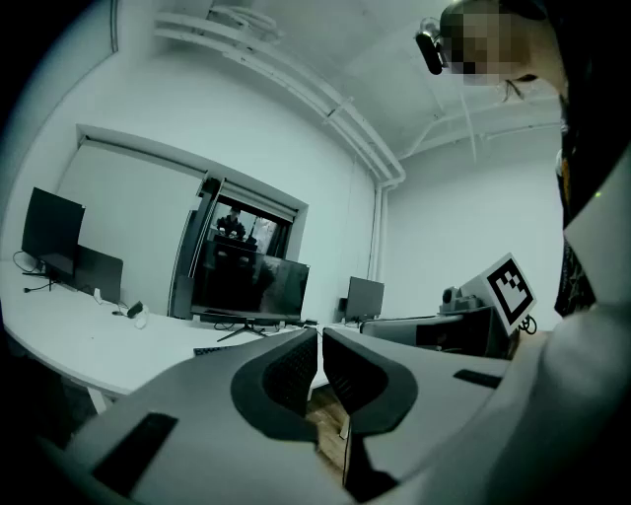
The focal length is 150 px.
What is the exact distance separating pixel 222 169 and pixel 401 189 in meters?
2.423

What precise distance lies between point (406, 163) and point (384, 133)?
2.081 ft

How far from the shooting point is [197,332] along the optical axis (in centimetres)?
58.2

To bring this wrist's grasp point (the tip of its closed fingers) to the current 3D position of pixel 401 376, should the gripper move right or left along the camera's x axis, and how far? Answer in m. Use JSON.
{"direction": "right", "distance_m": 0.029}

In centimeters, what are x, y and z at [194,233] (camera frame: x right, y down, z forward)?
(-92.8, -15.6, 93.1)

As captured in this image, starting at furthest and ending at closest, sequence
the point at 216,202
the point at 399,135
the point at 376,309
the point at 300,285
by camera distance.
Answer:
the point at 399,135 → the point at 376,309 → the point at 216,202 → the point at 300,285

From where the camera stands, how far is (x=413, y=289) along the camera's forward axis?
1702 mm

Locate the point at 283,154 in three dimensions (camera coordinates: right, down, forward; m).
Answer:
(-0.310, -0.893, 1.172)

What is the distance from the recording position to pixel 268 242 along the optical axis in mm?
1414

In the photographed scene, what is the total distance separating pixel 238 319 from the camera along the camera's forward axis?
705 millimetres

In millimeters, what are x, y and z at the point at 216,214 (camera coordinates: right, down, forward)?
(-858, -334, 1097)

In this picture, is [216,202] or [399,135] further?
[399,135]

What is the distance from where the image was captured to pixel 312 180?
53.86 inches

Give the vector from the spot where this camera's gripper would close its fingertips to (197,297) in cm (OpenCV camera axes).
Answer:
(-59.0, 15.7, 48.2)

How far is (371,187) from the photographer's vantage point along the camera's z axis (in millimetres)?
2114

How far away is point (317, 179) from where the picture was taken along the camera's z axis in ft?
4.657

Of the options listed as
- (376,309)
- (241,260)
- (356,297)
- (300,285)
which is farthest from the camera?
(376,309)

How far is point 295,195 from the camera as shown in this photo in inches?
48.75

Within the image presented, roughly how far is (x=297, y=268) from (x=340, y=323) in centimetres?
83.4

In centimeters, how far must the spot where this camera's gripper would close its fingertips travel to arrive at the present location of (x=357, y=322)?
156.7

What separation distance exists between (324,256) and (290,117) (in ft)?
4.967

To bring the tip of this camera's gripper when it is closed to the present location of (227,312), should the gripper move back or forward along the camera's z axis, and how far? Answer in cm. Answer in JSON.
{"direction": "forward", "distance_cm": 56.1}

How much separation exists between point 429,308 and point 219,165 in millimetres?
2505

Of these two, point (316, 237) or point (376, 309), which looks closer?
point (316, 237)

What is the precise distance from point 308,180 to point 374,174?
133.7 centimetres

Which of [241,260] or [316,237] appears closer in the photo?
[241,260]

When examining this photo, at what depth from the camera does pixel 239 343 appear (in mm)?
625
